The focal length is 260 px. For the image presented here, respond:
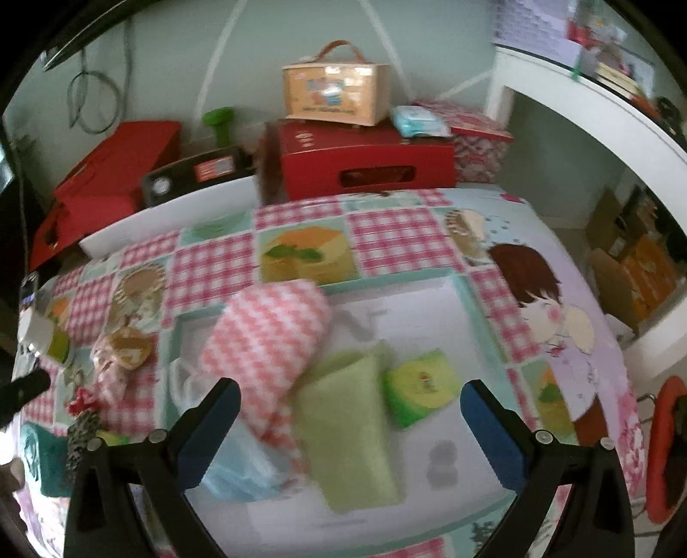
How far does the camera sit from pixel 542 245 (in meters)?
0.31

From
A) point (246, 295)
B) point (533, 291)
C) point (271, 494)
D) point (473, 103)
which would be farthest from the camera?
point (473, 103)

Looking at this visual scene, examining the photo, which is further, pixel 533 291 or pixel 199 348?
pixel 533 291

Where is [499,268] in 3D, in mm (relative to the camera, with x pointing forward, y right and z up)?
(295, 193, 44)

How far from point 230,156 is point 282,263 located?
0.21 meters

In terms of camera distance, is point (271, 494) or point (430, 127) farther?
point (430, 127)

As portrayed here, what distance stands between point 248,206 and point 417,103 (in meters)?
0.48

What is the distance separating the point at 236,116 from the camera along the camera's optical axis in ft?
1.57

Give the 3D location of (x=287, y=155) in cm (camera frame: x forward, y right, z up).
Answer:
(37.8, -9.9, 24.3)

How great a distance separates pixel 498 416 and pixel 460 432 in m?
0.15

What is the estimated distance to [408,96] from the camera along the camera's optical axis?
0.52 metres

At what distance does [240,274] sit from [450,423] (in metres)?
0.27

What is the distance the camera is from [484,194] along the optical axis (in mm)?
394

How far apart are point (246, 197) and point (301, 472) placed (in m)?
0.38

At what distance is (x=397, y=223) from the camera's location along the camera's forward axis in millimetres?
334

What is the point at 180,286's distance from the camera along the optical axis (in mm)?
281

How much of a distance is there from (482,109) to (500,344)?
2.270 feet

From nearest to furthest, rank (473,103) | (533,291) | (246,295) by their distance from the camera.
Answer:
(246,295), (533,291), (473,103)

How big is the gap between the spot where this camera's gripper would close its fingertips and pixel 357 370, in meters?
0.06

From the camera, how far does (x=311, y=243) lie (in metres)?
0.31

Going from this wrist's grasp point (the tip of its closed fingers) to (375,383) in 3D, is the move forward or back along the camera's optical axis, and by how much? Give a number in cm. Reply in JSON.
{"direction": "forward", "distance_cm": 5.4}

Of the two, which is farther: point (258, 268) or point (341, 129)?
point (341, 129)

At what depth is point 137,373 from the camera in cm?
21.8

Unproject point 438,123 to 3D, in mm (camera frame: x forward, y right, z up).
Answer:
(404, 175, 348)

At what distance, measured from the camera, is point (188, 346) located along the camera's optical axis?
0.761 ft

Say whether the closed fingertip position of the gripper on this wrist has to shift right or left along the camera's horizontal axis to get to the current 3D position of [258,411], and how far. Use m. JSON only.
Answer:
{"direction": "left", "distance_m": 0.067}

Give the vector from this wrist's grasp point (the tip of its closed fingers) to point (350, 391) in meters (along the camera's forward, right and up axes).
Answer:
(0.060, 0.000, -0.030)
